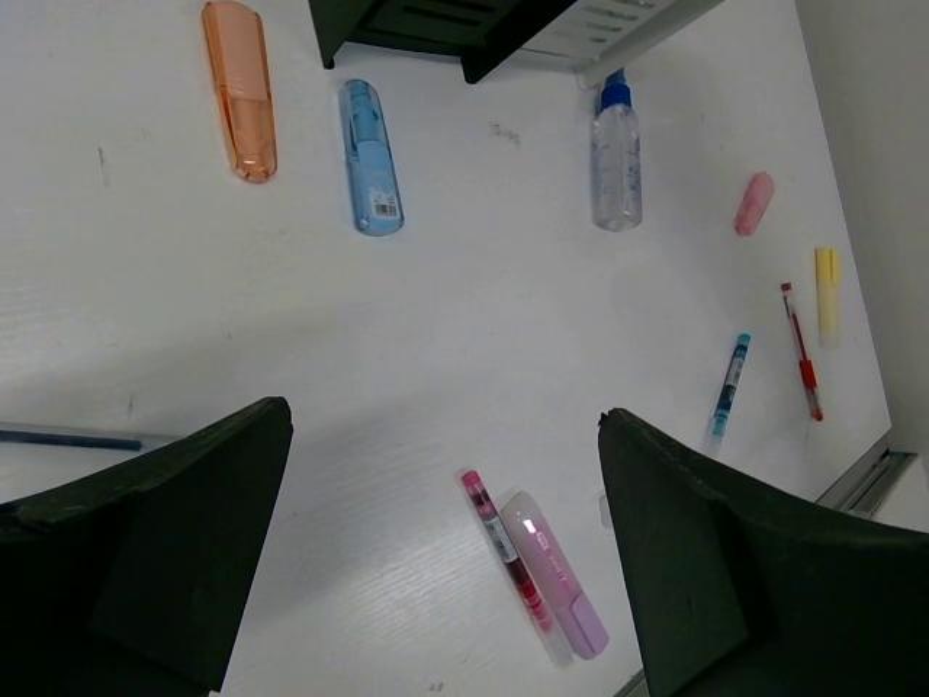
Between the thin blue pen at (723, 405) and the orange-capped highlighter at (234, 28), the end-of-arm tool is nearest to the orange-capped highlighter.
